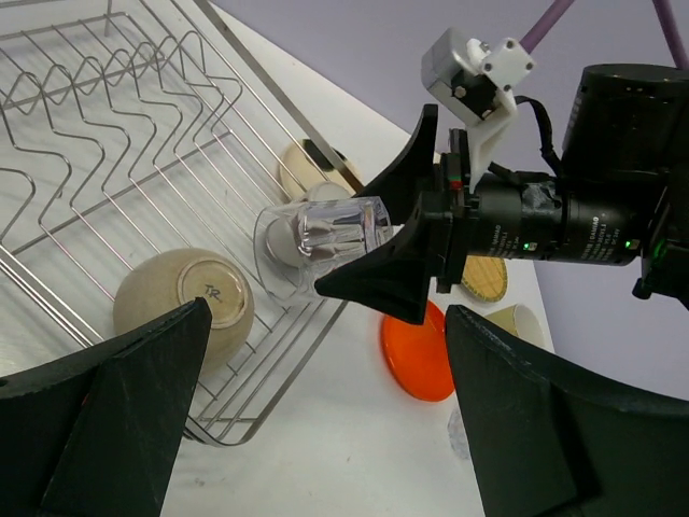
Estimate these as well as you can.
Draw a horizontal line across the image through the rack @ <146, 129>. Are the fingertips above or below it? Below.
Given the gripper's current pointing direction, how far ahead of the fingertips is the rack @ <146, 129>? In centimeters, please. Around 31.6 centimeters.
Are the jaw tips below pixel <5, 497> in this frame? No.
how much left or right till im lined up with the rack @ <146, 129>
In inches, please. Left 8.3 inches.
